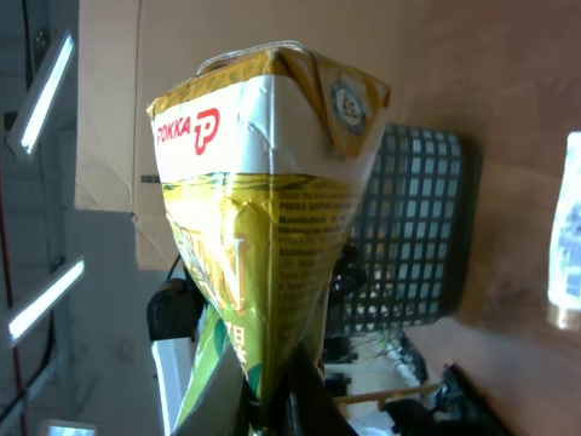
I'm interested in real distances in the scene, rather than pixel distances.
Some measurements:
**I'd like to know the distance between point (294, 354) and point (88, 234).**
~373.0 cm.

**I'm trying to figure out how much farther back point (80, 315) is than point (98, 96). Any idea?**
~256.9 cm.

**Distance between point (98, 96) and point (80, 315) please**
~319.1 cm.

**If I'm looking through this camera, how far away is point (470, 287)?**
~69.2 cm.

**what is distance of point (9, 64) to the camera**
~281.8 cm.

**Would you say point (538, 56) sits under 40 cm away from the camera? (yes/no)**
No.

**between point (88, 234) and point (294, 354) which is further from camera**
Point (88, 234).

